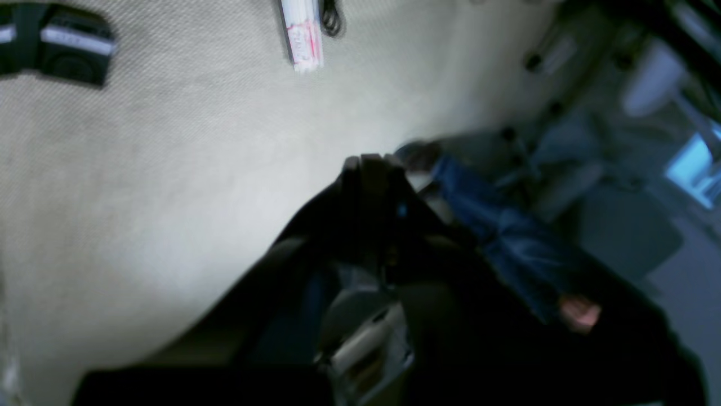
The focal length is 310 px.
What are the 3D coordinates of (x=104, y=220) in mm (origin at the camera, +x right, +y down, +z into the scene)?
(-593, 33, 685)

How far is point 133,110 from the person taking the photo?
577 mm

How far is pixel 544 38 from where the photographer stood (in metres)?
1.074

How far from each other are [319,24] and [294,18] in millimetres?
49

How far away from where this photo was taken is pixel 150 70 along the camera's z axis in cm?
55.2

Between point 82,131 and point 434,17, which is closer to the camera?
point 82,131

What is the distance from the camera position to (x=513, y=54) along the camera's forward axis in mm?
1052

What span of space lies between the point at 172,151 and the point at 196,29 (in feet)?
0.853

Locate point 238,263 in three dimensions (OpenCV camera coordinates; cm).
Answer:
(-42.6, 18.9, 101.7)

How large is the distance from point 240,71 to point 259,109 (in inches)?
3.64

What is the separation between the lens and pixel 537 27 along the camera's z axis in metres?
1.019

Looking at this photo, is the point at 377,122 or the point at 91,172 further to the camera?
the point at 377,122

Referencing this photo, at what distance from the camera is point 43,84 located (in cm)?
47.7

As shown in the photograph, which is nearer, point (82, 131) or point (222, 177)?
point (82, 131)

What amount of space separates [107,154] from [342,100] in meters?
0.526

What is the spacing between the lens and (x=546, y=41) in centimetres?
108.6

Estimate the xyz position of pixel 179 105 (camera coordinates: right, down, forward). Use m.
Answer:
(-0.376, -0.202, 0.612)

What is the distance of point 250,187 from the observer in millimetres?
836

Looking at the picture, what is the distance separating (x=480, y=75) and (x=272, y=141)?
728 millimetres

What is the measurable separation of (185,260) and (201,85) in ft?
1.700

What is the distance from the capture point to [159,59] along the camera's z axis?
54.8cm
